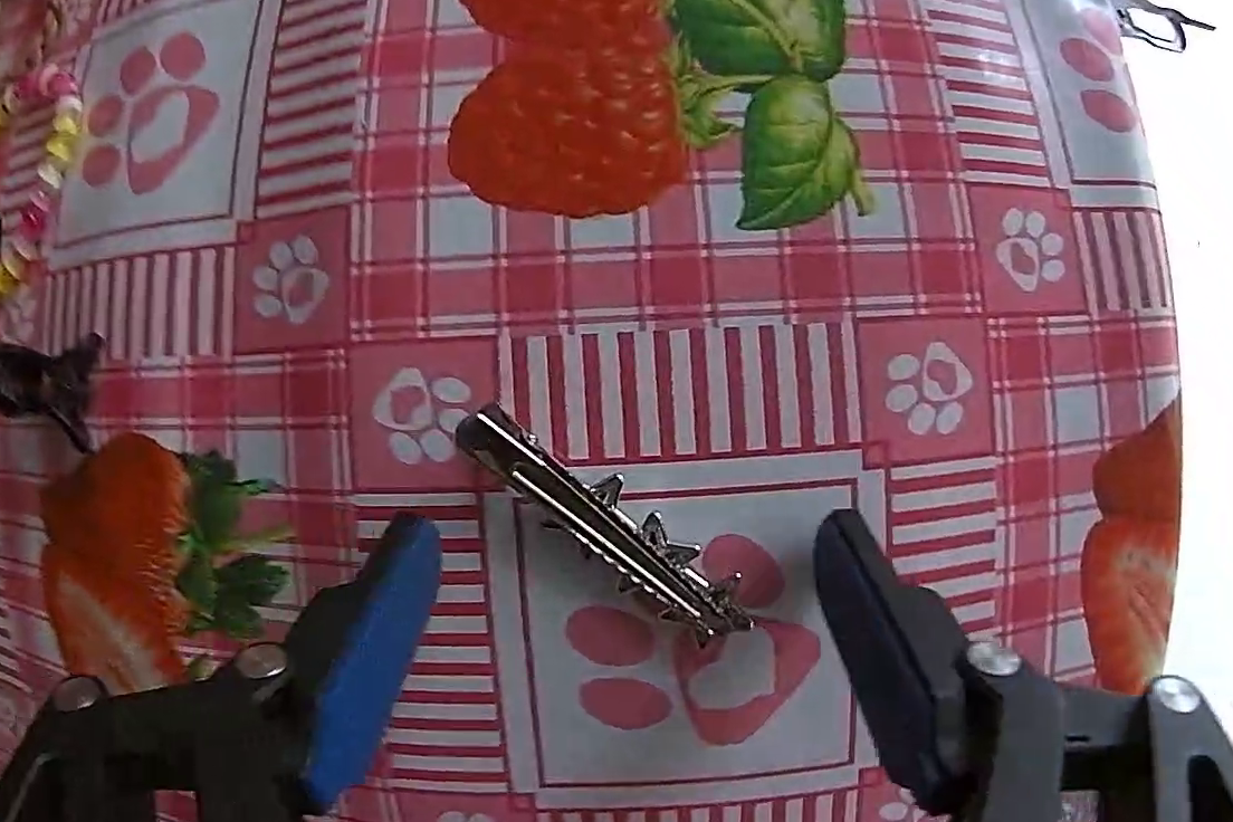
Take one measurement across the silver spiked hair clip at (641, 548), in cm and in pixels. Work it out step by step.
Real span: about 6.5 cm
Edge pixels: (473, 414), (743, 630)
Apparent span = sqrt((743 - 473)^2 + (630 - 414)^2) = 346 px
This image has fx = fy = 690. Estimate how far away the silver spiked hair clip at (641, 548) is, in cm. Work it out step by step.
Distance = focal length * real span / apparent span = 690 * 6.5 / 346 = 13.0 cm
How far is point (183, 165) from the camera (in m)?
0.134
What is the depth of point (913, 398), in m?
0.127
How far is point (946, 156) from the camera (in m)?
0.132
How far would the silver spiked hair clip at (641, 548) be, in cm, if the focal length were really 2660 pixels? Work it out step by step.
Distance = focal length * real span / apparent span = 2660 * 6.5 / 346 = 50.0 cm
